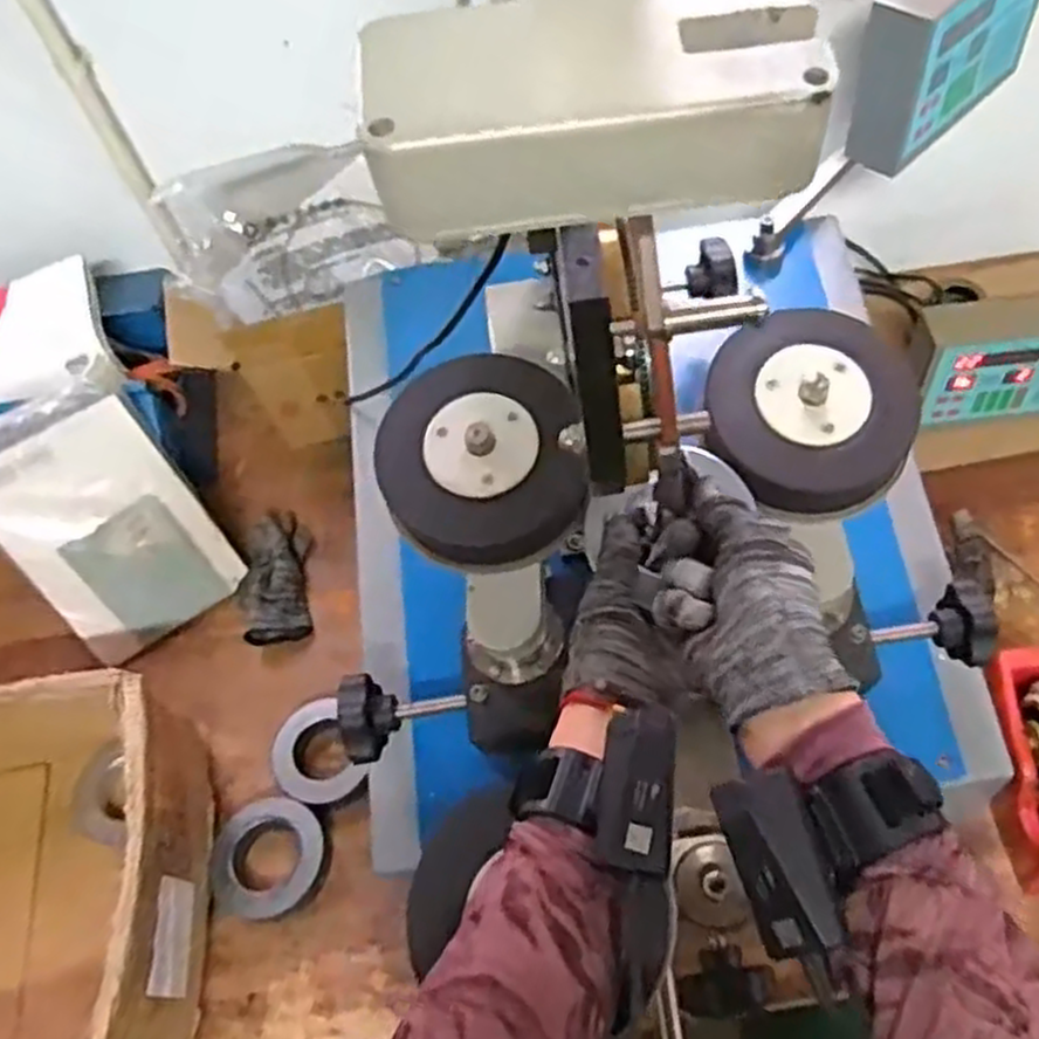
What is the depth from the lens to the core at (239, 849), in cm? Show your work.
Opposite edges: (270, 796), (270, 920)
True span across the line of sight ≈ 11.6 cm
Apparent span = 920 - 796 = 124 px
Focal length ≈ 900 px
Distance from the camera = focal length × true span / apparent span = 900 × 11.6 / 124 = 84.2 cm
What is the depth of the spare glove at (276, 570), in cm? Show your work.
Opposite edges: (276, 510), (275, 644)
True span across the line of sight ≈ 15.1 cm
Apparent span = √((276 - 275)² + (644 - 510)²) = 134 px
Distance from the camera = focal length × true span / apparent span = 900 × 15.1 / 134 = 101.4 cm
